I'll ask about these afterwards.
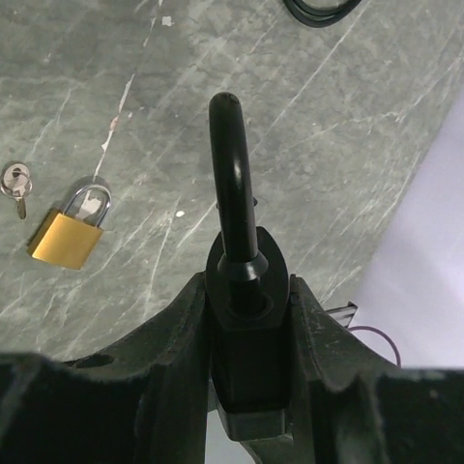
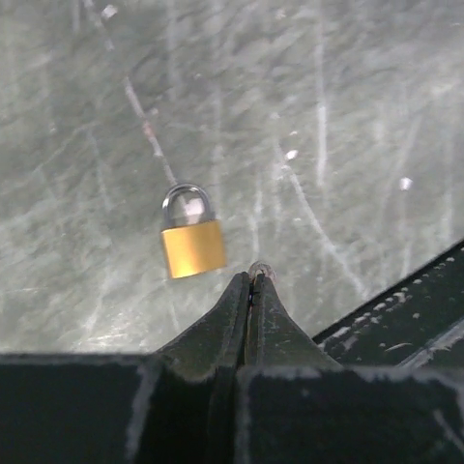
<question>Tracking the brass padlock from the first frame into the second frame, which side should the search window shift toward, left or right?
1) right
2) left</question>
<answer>1)</answer>
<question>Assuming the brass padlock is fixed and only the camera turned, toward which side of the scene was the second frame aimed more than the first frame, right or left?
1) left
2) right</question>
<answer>1)</answer>
